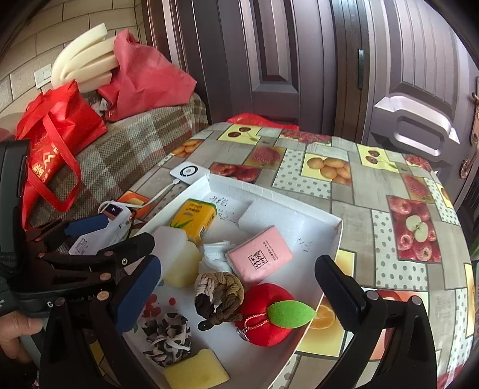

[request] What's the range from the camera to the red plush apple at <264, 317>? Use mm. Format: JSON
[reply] {"result_mm": 148}
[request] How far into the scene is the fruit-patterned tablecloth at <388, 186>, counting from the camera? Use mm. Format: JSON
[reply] {"result_mm": 318}
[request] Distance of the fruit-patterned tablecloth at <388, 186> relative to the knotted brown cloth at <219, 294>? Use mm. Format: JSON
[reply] {"result_mm": 418}
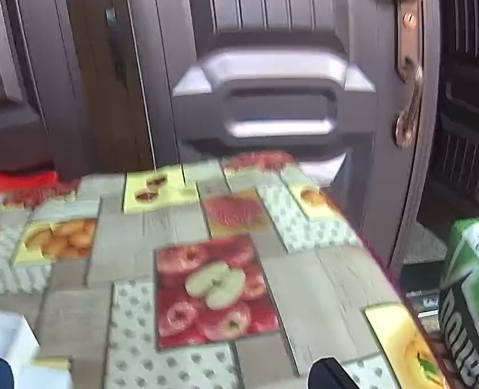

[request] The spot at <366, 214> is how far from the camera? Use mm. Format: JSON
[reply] {"result_mm": 1032}
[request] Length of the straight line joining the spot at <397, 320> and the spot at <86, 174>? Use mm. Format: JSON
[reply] {"result_mm": 786}
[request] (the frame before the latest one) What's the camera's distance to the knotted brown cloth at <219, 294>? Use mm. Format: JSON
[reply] {"result_mm": 168}
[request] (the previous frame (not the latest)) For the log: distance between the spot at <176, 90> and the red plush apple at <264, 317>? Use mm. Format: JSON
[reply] {"result_mm": 626}
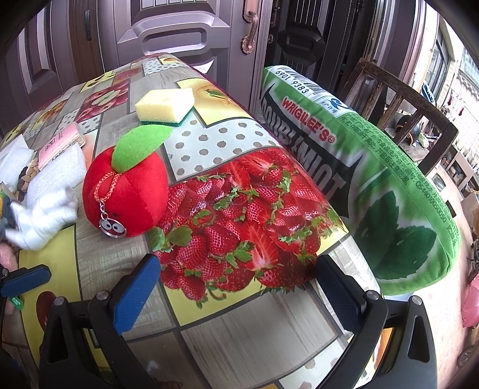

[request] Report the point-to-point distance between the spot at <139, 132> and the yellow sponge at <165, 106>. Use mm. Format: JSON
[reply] {"result_mm": 93}
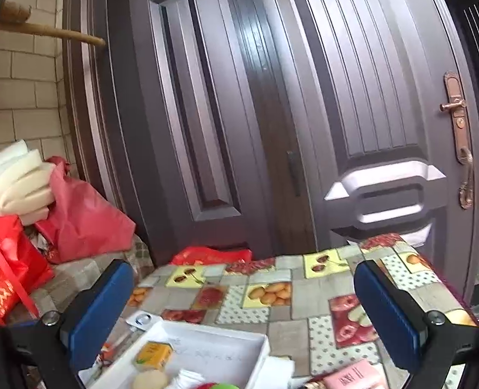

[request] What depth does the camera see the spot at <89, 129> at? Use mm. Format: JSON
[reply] {"result_mm": 911}
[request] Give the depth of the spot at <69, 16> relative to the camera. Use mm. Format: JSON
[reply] {"result_mm": 822}
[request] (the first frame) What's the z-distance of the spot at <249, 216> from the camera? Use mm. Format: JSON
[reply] {"result_mm": 282}
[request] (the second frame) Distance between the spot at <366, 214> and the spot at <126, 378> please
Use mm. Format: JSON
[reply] {"result_mm": 912}
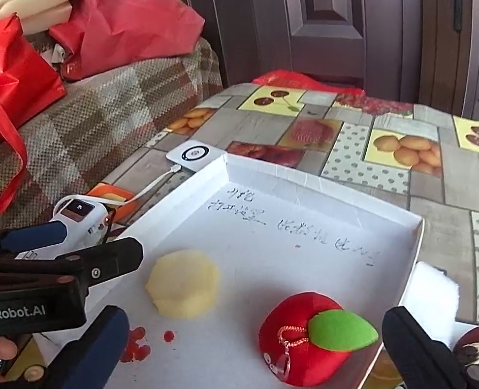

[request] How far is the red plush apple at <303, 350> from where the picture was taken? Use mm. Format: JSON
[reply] {"result_mm": 171}
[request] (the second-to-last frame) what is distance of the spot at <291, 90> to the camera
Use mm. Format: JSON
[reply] {"result_mm": 893}
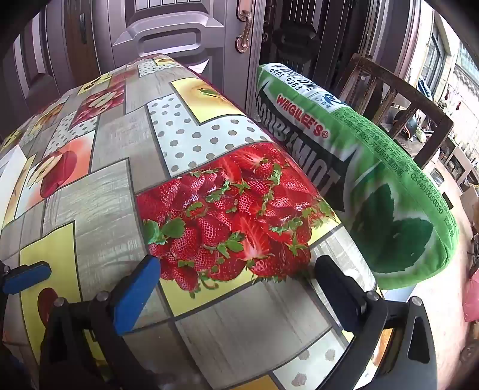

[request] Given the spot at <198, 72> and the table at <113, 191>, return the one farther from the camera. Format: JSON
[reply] {"result": "spot at <198, 72>"}
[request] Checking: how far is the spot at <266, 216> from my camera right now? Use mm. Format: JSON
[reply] {"result_mm": 131}
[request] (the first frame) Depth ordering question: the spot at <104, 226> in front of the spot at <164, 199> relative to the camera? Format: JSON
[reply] {"result": true}
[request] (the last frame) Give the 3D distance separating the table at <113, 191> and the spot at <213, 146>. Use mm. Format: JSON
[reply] {"result_mm": 102}
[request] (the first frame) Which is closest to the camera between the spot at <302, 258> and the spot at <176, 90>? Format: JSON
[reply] {"result": "spot at <302, 258>"}
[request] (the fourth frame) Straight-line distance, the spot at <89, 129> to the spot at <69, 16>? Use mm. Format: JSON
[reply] {"result_mm": 601}
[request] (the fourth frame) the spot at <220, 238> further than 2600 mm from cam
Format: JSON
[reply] {"result": false}
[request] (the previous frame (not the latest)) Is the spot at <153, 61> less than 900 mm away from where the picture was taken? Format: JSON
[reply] {"result": true}
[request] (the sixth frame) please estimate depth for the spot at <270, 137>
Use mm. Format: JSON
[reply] {"result_mm": 194}
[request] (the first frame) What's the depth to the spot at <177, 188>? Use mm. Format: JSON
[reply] {"result_mm": 390}
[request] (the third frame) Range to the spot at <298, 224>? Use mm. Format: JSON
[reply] {"result_mm": 126}
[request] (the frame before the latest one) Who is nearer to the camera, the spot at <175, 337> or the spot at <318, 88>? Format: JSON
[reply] {"result": "spot at <175, 337>"}
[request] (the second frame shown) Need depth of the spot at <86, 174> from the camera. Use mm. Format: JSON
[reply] {"result_mm": 849}
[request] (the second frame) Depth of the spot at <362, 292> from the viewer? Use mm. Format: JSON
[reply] {"result_mm": 353}
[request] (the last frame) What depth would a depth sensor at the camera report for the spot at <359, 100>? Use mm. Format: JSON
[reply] {"result_mm": 375}
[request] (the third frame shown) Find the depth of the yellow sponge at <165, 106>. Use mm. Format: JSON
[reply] {"result_mm": 169}
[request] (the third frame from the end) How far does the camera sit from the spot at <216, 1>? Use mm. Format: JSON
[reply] {"result_mm": 853}
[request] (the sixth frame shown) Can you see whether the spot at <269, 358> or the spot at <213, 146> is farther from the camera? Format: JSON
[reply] {"result": "spot at <213, 146>"}
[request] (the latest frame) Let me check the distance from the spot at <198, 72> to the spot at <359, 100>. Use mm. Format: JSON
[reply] {"result_mm": 750}
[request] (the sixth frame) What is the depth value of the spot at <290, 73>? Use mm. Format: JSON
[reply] {"result_mm": 388}
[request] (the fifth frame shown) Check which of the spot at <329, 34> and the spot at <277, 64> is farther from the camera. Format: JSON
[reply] {"result": "spot at <277, 64>"}
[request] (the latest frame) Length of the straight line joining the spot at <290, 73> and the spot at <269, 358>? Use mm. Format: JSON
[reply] {"result_mm": 547}
